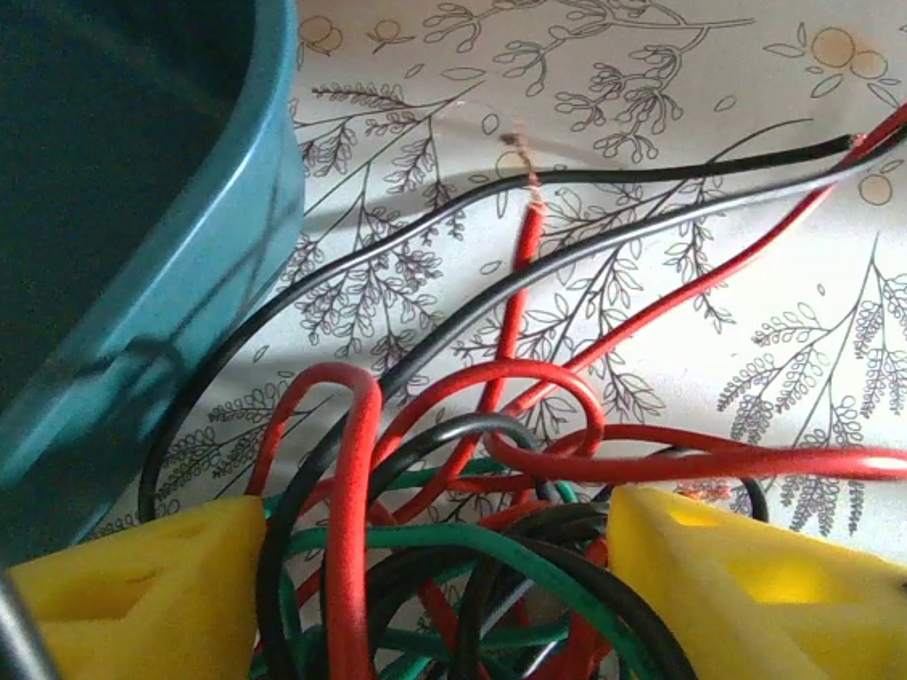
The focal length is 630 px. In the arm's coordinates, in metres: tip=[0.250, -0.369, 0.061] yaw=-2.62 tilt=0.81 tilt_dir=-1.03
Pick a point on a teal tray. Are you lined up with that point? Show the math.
Teal tray: pixel (100, 229)
Where the gripper would land if lowered straight down: (437, 524)
Error right in the picture: about -0.083 m
Error up in the picture: about 0.071 m
Picture right, in the arm's axes = (cos(yaw), sin(yaw)) = (cos(-2.62), sin(-2.62)) = (-0.867, -0.498)
Picture up, in the arm's axes = (-sin(yaw), cos(yaw)) = (0.498, -0.867)
Move = error right * picture right + error up * picture up = -0.083 * (-0.867, -0.498) + 0.071 * (0.498, -0.867) = (0.107, -0.020) m
New position = tip + move = (0.250, -0.369) + (0.107, -0.020) = (0.357, -0.389) m
Distance to move = sqrt(0.107^2 + (-0.020)^2) = 0.109 m
Lined up (within 0.02 m)? 0.109 >= 0.02, so no
